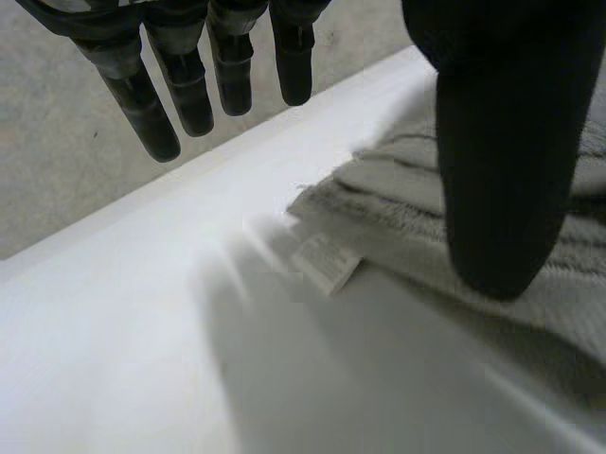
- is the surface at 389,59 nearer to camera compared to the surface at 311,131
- No.
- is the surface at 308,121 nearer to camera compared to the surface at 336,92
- Yes.
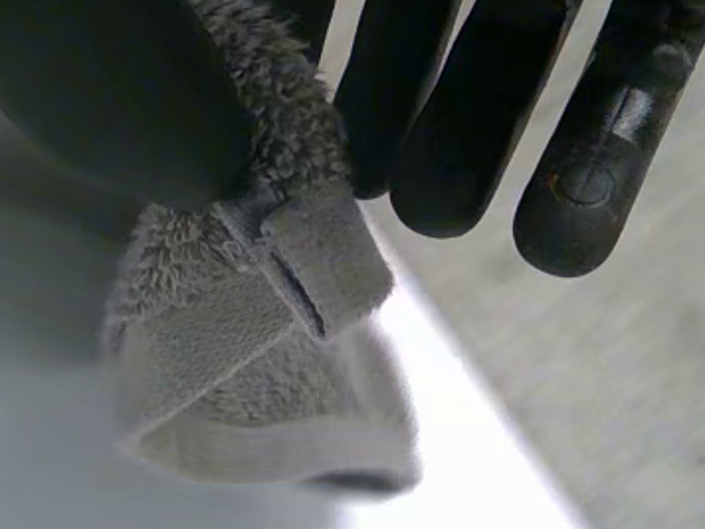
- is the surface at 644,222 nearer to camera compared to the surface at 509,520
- No.
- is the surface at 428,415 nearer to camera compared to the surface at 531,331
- Yes.
